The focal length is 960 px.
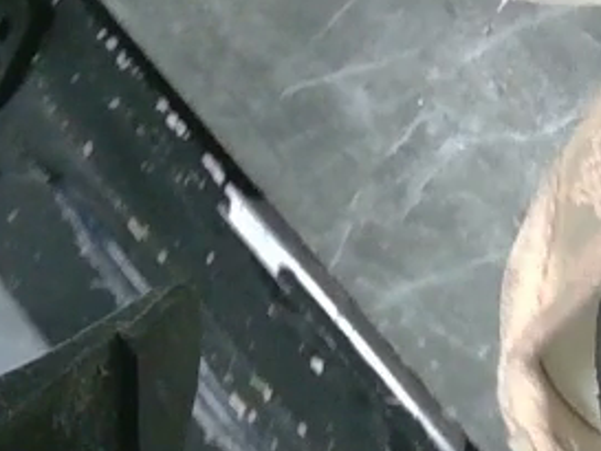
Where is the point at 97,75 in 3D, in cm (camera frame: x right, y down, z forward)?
(-7.2, -5.4, 35.7)

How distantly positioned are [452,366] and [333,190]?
0.216 feet

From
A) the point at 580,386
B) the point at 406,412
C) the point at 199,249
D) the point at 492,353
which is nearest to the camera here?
the point at 580,386

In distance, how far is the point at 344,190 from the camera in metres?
0.298

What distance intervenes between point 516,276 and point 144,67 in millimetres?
193

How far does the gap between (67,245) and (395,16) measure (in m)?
0.167

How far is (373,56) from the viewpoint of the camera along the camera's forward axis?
0.283 m

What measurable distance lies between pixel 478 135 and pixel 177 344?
5.69 inches

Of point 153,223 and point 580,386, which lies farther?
point 153,223

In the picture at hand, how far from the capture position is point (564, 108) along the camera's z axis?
0.813 feet

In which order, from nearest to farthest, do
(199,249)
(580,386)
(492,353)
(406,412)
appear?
(580,386) < (492,353) < (406,412) < (199,249)

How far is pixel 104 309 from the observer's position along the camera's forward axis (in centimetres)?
36.8

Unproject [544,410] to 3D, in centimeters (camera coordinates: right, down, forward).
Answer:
(4.5, 3.4, 17.4)

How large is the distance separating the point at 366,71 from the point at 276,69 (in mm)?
35

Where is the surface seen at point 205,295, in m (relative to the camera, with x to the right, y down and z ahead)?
(-0.032, 0.024, 0.342)

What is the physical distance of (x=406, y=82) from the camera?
0.277 m

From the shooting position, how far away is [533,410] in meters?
0.174

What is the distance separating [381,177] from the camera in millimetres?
288

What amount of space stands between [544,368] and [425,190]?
109 mm

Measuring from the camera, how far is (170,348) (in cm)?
14.1

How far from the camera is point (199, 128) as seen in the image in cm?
33.3

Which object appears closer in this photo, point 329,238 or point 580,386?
point 580,386

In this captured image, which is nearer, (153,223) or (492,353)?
(492,353)
